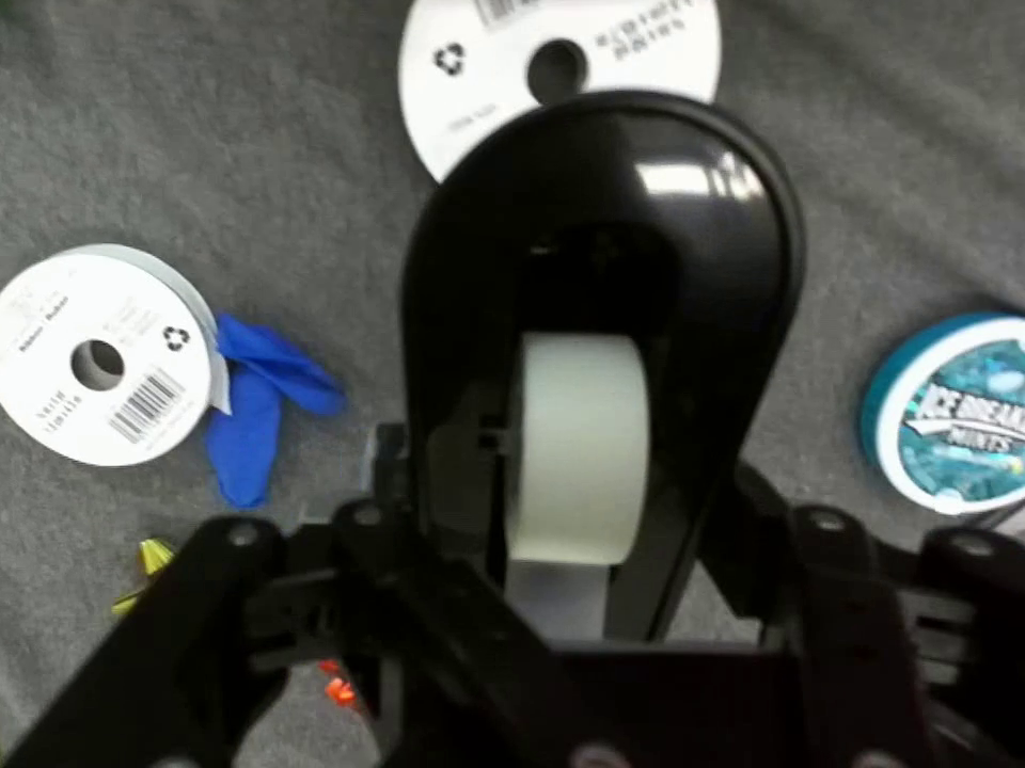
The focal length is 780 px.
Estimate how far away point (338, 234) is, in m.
0.29
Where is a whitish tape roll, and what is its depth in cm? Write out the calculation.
Pixel: (98, 361)
Edges: (9, 284), (187, 433)
Span in pixels = sqrt((187 - 9)^2 + (433 - 284)^2) = 232 px
Actual span: about 8.2 cm
Depth = focal length * actual span / span in pixels = 780 * 8.2 / 232 = 27.6 cm
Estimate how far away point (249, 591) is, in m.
0.10
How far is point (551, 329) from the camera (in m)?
0.14
